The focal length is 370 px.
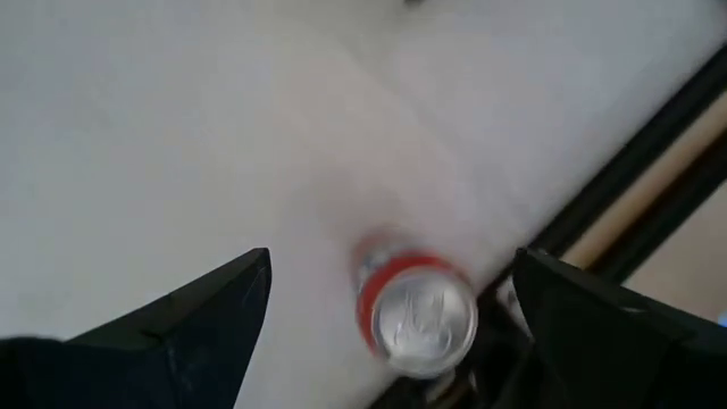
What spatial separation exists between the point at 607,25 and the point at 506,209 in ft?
0.576

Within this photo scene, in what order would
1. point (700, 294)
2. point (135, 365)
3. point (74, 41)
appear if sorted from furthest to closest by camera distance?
point (700, 294), point (74, 41), point (135, 365)

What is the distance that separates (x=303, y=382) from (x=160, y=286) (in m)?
0.143

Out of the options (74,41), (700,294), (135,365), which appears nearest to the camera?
(135,365)

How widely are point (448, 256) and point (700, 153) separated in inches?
9.19

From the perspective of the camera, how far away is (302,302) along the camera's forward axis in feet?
1.007

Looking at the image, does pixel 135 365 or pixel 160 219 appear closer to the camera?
pixel 135 365

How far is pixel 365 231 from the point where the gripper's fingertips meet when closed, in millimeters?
197

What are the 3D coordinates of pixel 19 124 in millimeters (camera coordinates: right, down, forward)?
(-268, -62, 285)

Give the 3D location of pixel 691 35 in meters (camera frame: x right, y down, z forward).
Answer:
(0.279, -0.143, 0.309)

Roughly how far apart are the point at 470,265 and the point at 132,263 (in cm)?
28.0

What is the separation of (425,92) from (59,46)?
0.948 ft

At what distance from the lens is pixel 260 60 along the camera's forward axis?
11.48 inches

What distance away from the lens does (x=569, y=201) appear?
313mm

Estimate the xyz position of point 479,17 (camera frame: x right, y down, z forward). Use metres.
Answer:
(0.096, -0.153, 0.299)

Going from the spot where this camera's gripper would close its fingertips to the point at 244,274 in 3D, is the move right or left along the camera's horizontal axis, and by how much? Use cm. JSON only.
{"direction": "left", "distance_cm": 3.8}

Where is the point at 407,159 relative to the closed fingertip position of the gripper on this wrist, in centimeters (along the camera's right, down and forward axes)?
(2.6, -5.5, 19.4)

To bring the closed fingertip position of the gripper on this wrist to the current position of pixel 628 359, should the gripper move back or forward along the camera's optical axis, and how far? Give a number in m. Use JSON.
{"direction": "back", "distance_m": 0.040}

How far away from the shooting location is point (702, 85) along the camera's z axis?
0.306m

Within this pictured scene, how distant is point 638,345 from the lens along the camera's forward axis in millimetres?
66

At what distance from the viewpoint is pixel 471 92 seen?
0.303 m

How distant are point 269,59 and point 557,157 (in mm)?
251

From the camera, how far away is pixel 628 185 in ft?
1.009

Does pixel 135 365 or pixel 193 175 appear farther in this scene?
pixel 193 175

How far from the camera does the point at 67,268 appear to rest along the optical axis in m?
0.294

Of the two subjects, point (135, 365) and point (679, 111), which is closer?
point (135, 365)

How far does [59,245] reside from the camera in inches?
11.53
